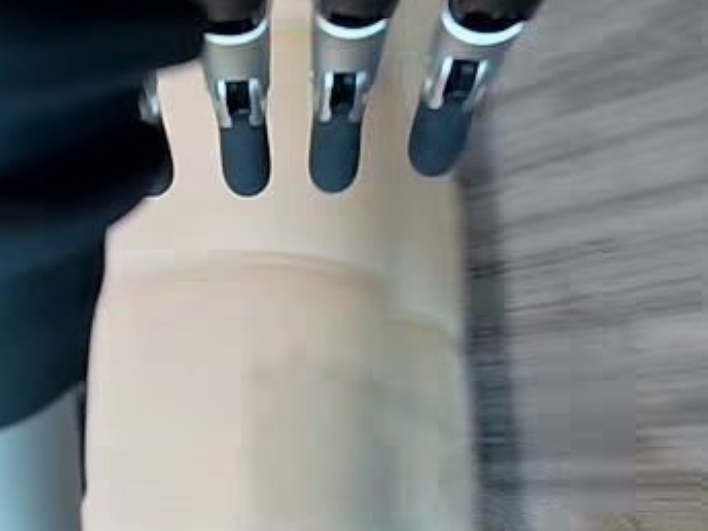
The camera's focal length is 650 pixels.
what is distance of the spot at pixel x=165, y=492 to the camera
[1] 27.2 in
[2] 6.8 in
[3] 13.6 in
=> [3] 13.6 in
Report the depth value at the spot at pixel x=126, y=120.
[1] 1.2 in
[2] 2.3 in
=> [2] 2.3 in
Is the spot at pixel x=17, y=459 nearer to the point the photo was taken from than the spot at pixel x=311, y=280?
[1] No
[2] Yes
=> [2] Yes
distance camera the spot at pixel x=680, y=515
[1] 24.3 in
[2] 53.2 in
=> [1] 24.3 in
